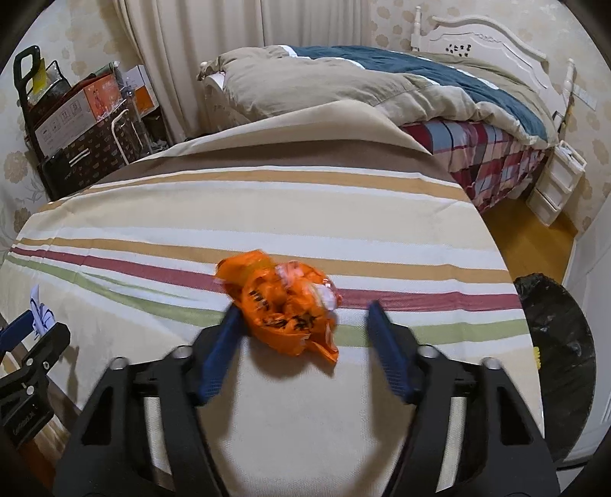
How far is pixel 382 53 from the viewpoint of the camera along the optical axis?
3.385ft

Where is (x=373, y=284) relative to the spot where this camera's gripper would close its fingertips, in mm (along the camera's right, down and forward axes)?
(38, -15, 3)

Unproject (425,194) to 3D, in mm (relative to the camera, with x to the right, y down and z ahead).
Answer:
(103, -45, 182)

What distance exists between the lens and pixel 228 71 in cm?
51.3

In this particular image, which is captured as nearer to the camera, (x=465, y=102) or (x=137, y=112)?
(x=465, y=102)

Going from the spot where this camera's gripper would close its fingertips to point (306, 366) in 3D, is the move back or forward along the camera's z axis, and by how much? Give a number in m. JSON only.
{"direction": "back", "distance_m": 0.024}

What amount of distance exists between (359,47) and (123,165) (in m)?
1.650

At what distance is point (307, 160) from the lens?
0.211 meters

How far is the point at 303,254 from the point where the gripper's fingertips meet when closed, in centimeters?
3.7

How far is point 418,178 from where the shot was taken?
0.195 metres

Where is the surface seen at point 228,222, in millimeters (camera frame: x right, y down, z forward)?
(-58, -18, 169)

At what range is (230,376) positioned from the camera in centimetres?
10.2

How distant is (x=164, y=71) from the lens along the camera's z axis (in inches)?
42.18

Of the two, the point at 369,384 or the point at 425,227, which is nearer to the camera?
the point at 369,384

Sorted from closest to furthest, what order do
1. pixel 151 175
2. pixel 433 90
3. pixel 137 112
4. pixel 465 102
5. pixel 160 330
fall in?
1. pixel 160 330
2. pixel 151 175
3. pixel 433 90
4. pixel 465 102
5. pixel 137 112

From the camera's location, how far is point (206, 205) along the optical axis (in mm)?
181

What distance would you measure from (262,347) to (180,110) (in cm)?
188.0

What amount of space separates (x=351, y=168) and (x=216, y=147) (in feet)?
0.474

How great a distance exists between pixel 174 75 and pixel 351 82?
1.648 m

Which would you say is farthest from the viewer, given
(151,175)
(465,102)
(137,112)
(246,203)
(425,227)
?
(137,112)

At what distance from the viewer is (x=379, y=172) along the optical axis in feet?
0.653

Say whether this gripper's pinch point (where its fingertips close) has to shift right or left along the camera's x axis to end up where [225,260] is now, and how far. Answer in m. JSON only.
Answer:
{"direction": "left", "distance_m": 0.039}

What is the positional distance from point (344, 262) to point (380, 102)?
0.842 ft

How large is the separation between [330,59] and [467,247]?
1.794 ft

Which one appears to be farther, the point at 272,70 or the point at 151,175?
the point at 272,70

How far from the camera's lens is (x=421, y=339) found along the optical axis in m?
0.109

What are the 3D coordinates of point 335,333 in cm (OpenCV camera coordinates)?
(1.5, 4.5, 11.6)
